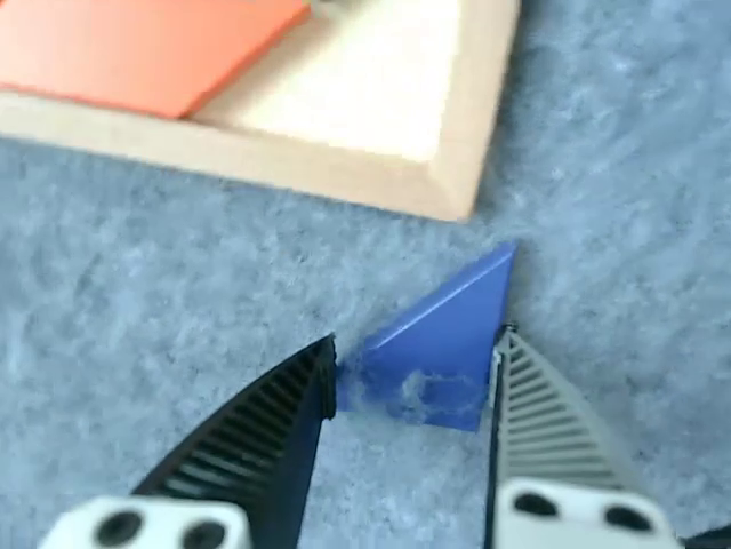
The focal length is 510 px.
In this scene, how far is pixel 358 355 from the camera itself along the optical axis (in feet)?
0.418

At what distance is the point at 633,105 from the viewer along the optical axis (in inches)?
4.10

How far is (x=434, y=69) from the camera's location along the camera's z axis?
10.3cm

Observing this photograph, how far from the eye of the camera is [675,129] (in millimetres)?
105

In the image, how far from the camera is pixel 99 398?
140 millimetres

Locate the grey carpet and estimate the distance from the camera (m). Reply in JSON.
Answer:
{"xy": [138, 287], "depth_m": 0.128}

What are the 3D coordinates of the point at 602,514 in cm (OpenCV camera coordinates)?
(3.3, 3.3, 7.2)

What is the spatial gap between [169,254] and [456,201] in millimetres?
69

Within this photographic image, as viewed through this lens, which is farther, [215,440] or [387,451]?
[387,451]

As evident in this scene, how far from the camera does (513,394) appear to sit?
0.102m

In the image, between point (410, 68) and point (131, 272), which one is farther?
point (131, 272)

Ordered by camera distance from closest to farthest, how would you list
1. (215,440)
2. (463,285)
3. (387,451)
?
(215,440) < (463,285) < (387,451)

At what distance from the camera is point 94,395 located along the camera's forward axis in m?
0.140

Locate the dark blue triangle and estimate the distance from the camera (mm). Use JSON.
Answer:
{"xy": [440, 344], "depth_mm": 119}

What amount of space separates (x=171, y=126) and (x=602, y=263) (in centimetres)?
9.8

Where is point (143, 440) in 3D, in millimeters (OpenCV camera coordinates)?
(-62, 46, 144)

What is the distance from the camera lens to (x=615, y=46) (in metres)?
0.100

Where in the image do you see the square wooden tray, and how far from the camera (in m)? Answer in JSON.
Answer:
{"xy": [457, 172], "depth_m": 0.103}

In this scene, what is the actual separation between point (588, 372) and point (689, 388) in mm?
25

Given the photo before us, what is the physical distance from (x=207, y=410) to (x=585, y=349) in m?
0.099
